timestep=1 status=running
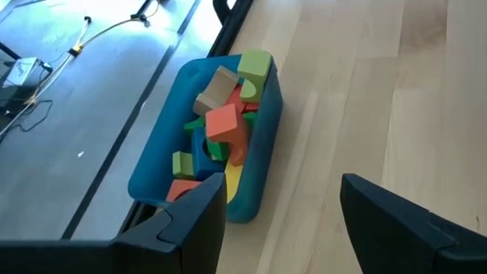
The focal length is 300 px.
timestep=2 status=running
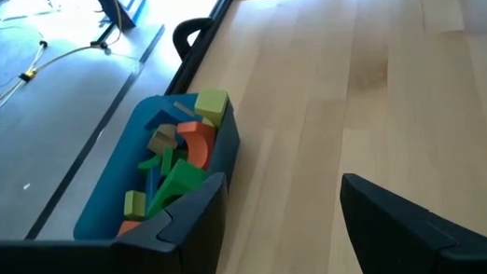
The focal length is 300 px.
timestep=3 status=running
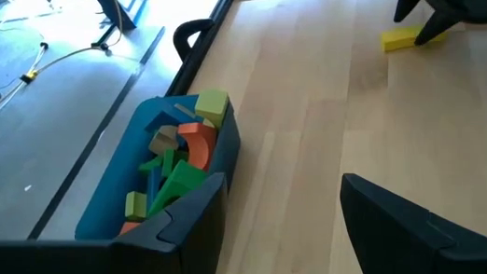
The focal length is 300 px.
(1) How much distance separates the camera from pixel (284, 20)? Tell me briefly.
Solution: About 52.0cm.
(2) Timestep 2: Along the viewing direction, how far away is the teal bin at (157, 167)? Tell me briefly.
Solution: Roughly 35.3cm from the viewpoint.
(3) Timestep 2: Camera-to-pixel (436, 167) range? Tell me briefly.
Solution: Estimated at 29.1cm.
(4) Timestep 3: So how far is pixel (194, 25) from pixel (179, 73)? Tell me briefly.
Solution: Roughly 11.0cm in a straight line.
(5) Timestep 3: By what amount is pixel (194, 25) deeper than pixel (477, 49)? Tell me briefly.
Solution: 17.2cm farther.
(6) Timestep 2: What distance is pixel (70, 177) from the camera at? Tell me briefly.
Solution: Looks like 177.4cm.
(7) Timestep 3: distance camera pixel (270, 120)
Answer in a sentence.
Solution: It's about 39.3cm away.
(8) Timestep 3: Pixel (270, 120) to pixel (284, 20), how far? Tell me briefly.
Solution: Estimated: 22.3cm.
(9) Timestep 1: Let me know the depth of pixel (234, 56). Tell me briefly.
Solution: Roughly 35.1cm.
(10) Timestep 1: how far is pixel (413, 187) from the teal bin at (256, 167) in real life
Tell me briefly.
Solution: Somewhere around 14.5cm.
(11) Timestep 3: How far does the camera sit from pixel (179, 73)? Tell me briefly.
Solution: Approximately 48.3cm.
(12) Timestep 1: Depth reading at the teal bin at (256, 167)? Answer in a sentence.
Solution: It's about 30.1cm away.
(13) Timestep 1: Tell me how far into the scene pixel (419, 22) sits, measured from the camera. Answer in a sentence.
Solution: It's about 36.3cm away.
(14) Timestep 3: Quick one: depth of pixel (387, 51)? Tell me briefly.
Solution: 40.6cm from the camera.
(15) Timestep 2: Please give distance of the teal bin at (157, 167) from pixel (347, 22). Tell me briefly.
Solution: About 35.7cm apart.
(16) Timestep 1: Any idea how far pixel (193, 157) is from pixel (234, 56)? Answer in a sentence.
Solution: My estimate is 12.7cm.
